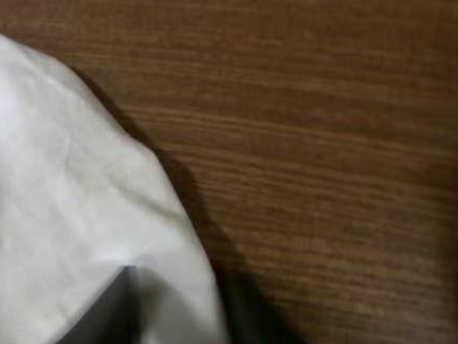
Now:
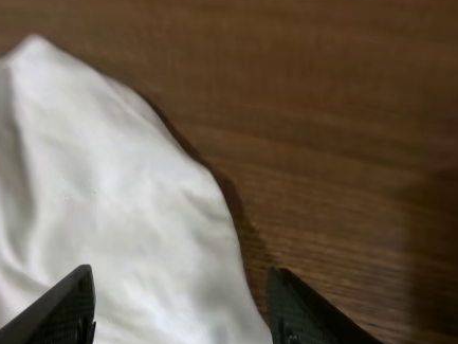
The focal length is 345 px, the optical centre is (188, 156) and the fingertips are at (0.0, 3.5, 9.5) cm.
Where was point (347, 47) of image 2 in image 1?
out of view
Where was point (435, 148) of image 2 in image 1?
out of view
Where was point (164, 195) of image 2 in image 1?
[95, 192]
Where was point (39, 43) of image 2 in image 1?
out of view
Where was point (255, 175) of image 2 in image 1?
[224, 163]
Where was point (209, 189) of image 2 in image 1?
[154, 178]
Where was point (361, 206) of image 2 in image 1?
[372, 198]
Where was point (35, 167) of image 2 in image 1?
out of view
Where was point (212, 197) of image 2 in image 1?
[157, 188]
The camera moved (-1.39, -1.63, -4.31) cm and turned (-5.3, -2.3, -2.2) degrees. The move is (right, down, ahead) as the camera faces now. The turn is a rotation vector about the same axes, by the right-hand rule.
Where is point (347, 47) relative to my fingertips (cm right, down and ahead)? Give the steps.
Match in image 1: out of view, so can't triangulate
Estimated depth ~ 16.4 cm
Right of the camera = (x - centre x) * depth / focal length = (347 - 188) * 16.4 / 345 = 7.6 cm
Down from the camera = (y - centre y) * depth / focal length = (47 - 156) * 16.4 / 345 = -5.2 cm
Offset = (right, down, depth) - fingertips = (7.6, -5.2, 16.4) - (0.0, 3.5, 9.5) = (7.6, -8.7, 6.9) cm
Between the fingers? no
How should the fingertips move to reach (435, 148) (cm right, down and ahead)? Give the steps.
Match in image 1: out of view, so can't triangulate
Estimated depth ~ 14.7 cm
Right of the camera ~ 10.7 cm
Down from the camera ~ -0.3 cm
Offset = (right, down, depth) - fingertips = (10.7, -0.3, 14.7) - (0.0, 3.5, 9.5) = (10.7, -3.8, 5.2) cm
Between the fingers? no
